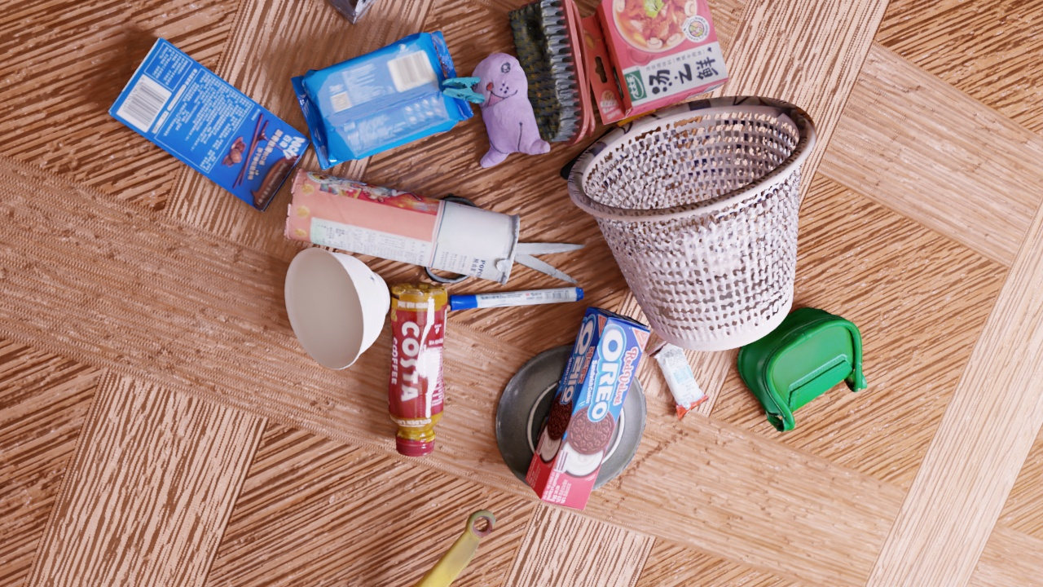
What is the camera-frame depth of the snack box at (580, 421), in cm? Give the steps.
Edges: (620, 315), (554, 502)
Real size across the line of sight ≈ 21.1 cm
Size in pixels = √((620 - 554)² + (502 - 315)²) = 198 px
Focal length ≈ 750 px
Depth = focal length × real size / size in pixels = 750 × 21.1 / 198 = 79.9 cm
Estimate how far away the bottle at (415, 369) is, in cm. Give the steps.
Edges: (419, 282), (417, 456)
Real size across the line of sight ≈ 17.8 cm
Size in pixels = √((419 - 417)² + (456 - 282)²) = 174 px
Depth = focal length × real size / size in pixels = 750 × 17.8 / 174 = 76.7 cm
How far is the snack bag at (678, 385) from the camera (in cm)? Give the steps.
Edges: (660, 342), (693, 408)
Real size across the line of sight ≈ 8.4 cm
Size in pixels = √((693 - 660)² + (408 - 342)²) = 74 px
Depth = focal length × real size / size in pixels = 750 × 8.4 / 74 = 85.1 cm
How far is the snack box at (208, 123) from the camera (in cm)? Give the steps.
Edges: (132, 74), (285, 181)
Real size across the line of sight ≈ 17.4 cm
Size in pixels = √((285 - 132)² + (181 - 74)²) = 187 px
Depth = focal length × real size / size in pixels = 750 × 17.4 / 187 = 69.8 cm
